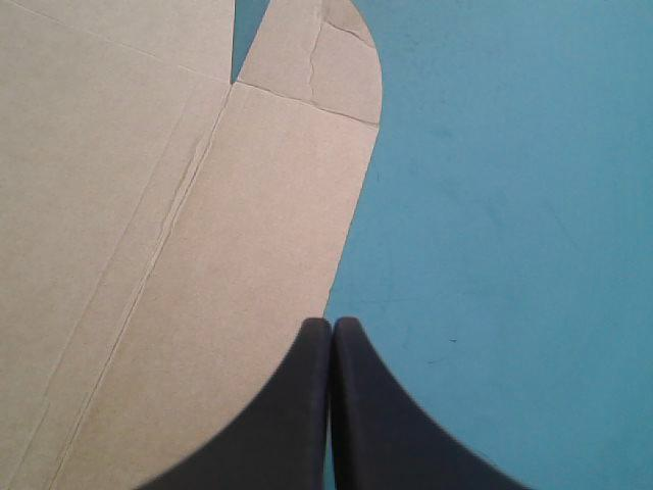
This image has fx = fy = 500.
Query: What's the depth of the surface at [70, 288] in this frame?
Result: 260 millimeters
Query: how far away is the surface at [47, 356] from the surface at [306, 298]
Result: 130 millimeters
Query: If you measured from the camera, would the surface at [316, 363] or the surface at [340, 265] be closer?
Result: The surface at [316, 363]
